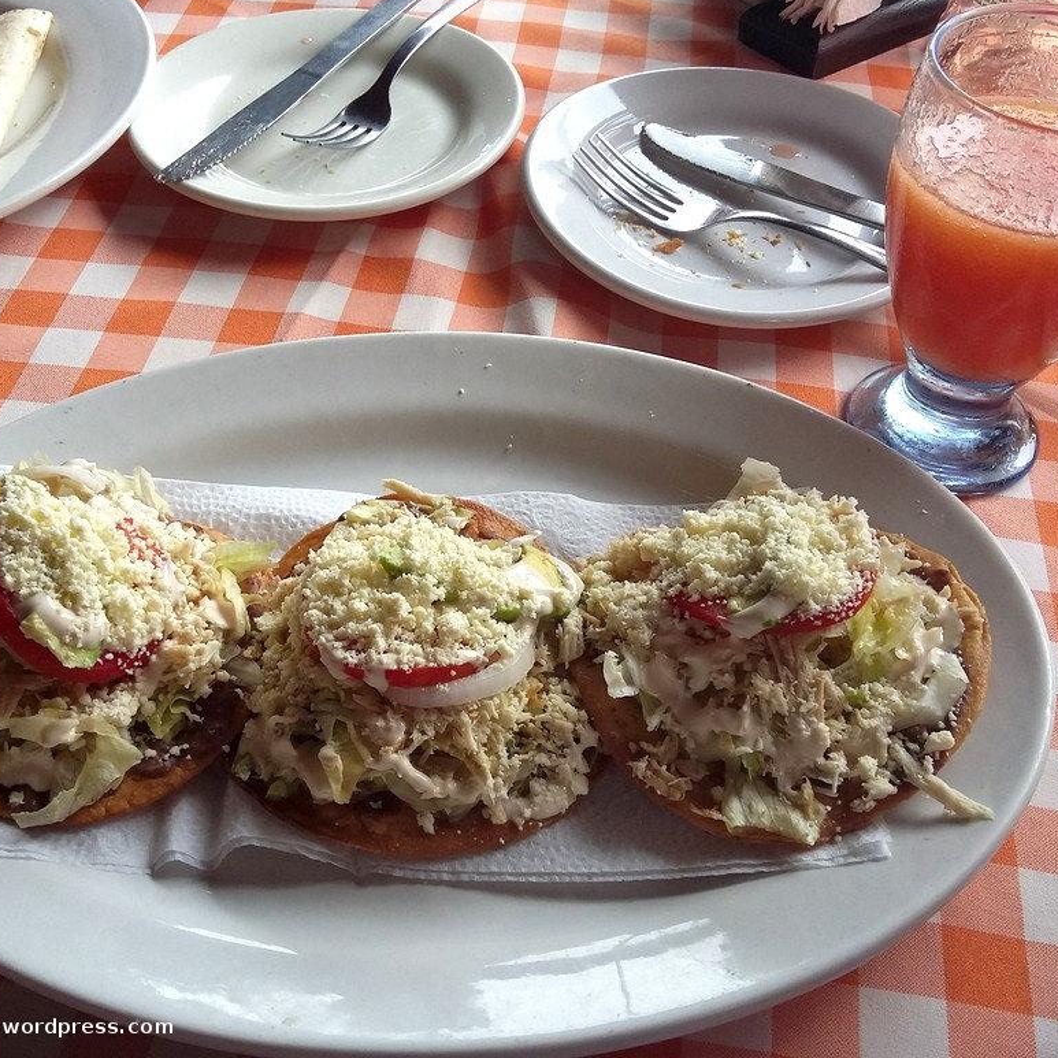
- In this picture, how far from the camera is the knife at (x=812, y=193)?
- It's about 60.5cm away.
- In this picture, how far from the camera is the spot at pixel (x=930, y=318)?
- It's about 51.8cm away.
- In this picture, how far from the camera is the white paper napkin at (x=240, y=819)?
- It's about 44.1cm away.
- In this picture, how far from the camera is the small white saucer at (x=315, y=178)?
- It's about 63.6cm away.
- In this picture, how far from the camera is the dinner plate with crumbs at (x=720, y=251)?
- It's about 60.3cm away.
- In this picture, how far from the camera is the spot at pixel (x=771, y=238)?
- It's about 60.6cm away.
